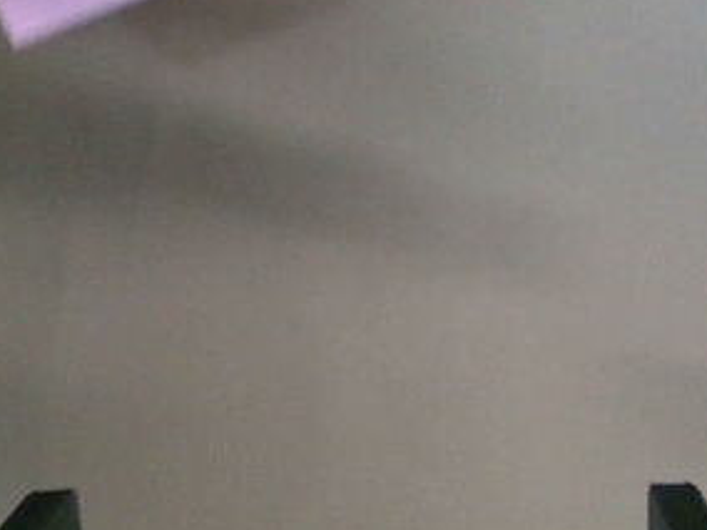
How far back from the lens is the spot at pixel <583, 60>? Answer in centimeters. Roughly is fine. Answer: 29 cm
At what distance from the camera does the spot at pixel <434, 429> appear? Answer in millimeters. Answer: 357 mm
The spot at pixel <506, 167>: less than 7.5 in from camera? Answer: nope
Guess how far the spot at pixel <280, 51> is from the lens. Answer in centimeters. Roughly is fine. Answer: 31 cm
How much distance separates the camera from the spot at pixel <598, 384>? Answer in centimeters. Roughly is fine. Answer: 34 cm
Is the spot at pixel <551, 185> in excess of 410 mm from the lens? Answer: nope
